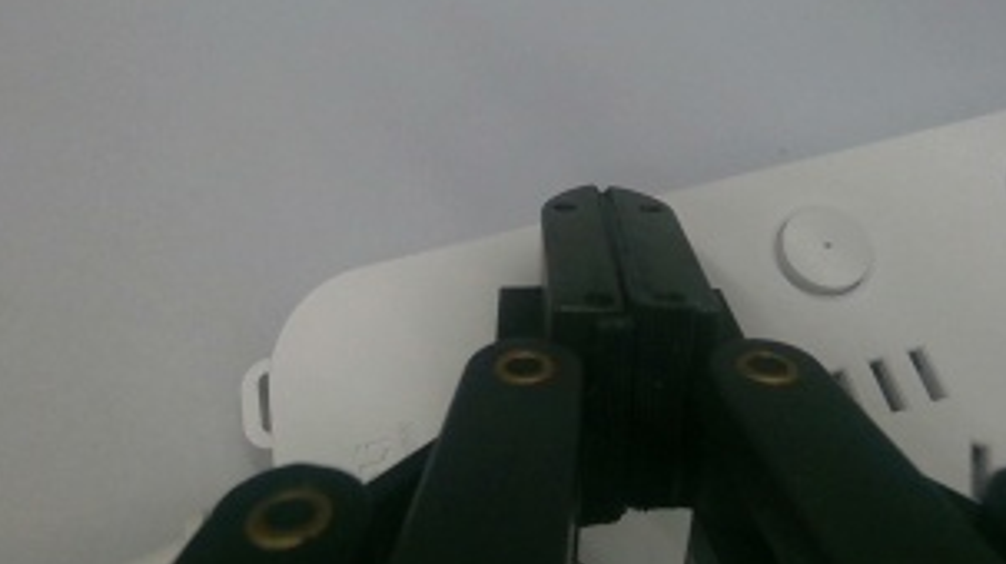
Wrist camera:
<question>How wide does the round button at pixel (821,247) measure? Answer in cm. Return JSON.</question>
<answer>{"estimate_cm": 1.4}</answer>
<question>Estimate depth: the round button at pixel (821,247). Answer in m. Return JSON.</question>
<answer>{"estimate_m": 0.118}</answer>
